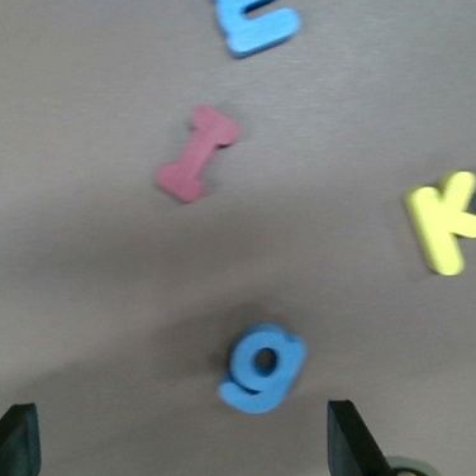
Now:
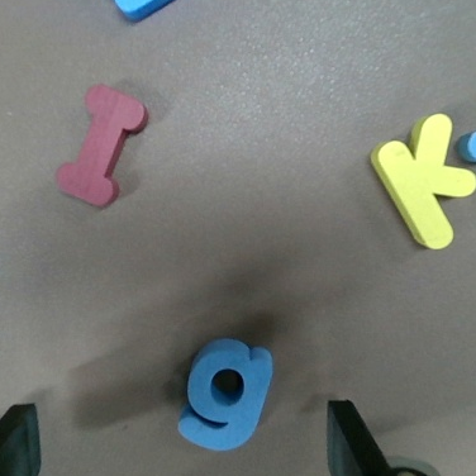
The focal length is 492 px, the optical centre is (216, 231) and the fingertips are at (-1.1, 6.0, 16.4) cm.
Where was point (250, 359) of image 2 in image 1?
[288, 342]
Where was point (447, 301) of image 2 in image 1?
[447, 318]
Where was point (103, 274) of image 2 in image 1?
[177, 257]
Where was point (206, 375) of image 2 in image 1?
[250, 350]
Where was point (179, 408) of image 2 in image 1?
[220, 375]
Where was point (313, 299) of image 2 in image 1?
[343, 302]
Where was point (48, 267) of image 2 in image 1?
[130, 245]
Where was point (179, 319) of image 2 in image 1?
[233, 302]
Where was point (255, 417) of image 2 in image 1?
[283, 389]
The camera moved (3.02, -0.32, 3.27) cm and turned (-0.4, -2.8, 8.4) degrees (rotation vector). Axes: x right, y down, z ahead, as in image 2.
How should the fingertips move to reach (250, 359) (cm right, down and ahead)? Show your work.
In image 1: (288, 342)
Lens distortion: small
With the camera's turn undone = (288, 342) rotated by (0.4, 2.8, -8.4) degrees = (328, 326)
Parallax in x = 328 - 250 = 78 px
Pixels from centre = 328 - 216 = 112 px
Depth = (focal length * move right - pixels from centre * move ahead) / parallax = (492 * 3.02 - 112 * 3.27) / 78 = (1485.84 - 366.24) / 78 = 1119.6 / 78 = 14.4 cm
Right of the camera = (x - centre x) * depth / focal length = (250 - 216) * 14.4 / 492 = 1.0 cm
Down from the camera = (y - centre y) * depth / focal length = (359 - 231) * 14.4 / 492 = 3.7 cm
From the fingertips = (right, down, depth) - fingertips = (1.0, 3.7, 14.4) - (-1.1, 6.0, 16.4) = (2.1, -2.3, -2.0) cm
Between the fingers? no
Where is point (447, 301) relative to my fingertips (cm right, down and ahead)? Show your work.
In image 1: (447, 318)
Lens distortion: small
With the camera's turn undone = (447, 318) rotated by (0.4, 2.8, -8.4) degrees = (487, 279)
Parallax in x = 487 - 447 = 40 px
Pixels from centre = 487 - 216 = 271 px
Depth = (focal length * move right - pixels from centre * move ahead) / parallax = (492 * 3.02 - 271 * 3.27) / 40 = (1485.84 - 886.17) / 40 = 599.67 / 40 = 15.0 cm
Right of the camera = (x - centre x) * depth / focal length = (447 - 216) * 15.0 / 492 = 7.0 cm
Down from the camera = (y - centre y) * depth / focal length = (301 - 231) * 15.0 / 492 = 2.1 cm
From the fingertips = (right, down, depth) - fingertips = (7.0, 2.1, 15.0) - (-1.1, 6.0, 16.4) = (8.1, -3.9, -1.4) cm
Between the fingers? no
